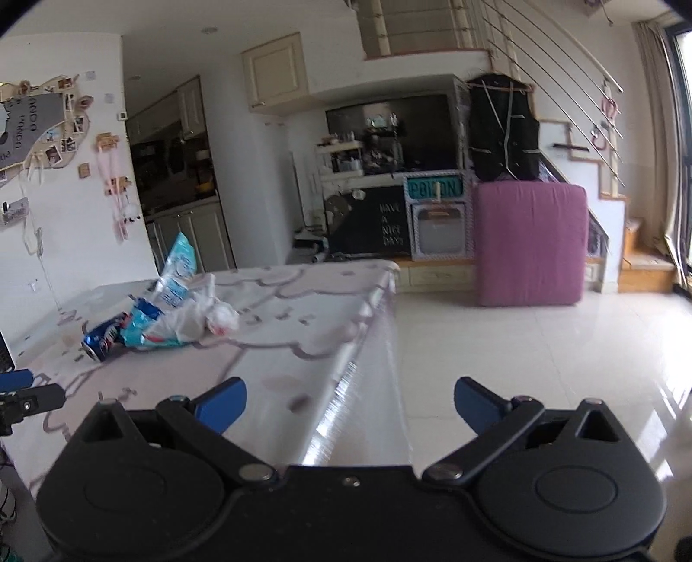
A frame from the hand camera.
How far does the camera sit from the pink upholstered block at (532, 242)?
1.663 m
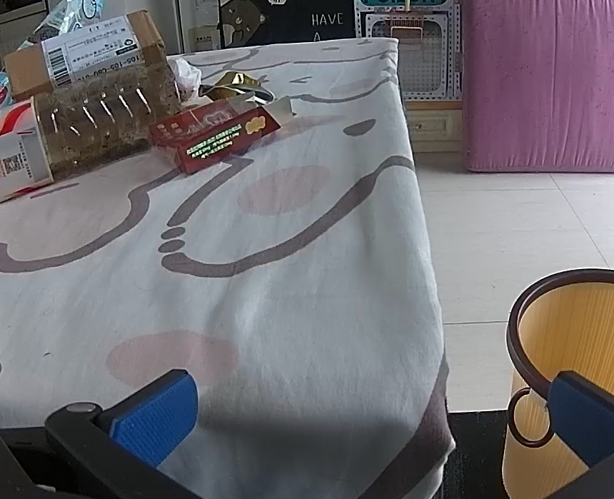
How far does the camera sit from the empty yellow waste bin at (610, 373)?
0.599 m
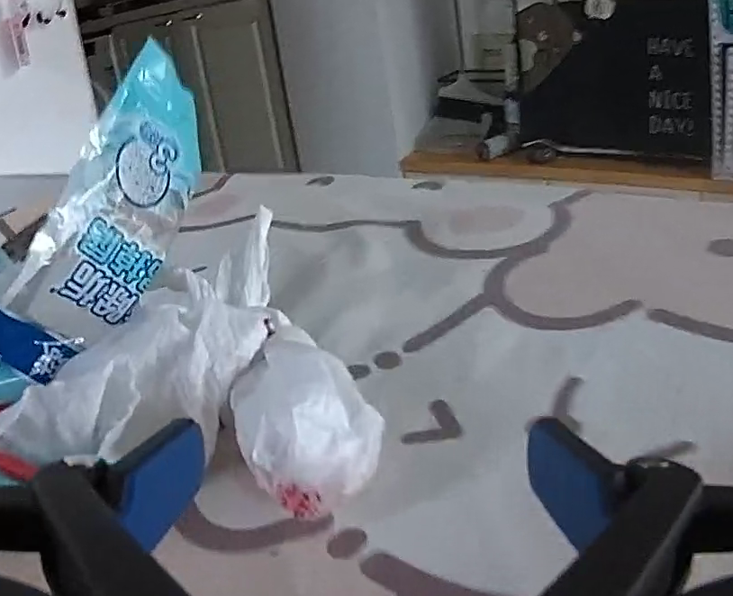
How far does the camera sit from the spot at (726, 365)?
0.265 m
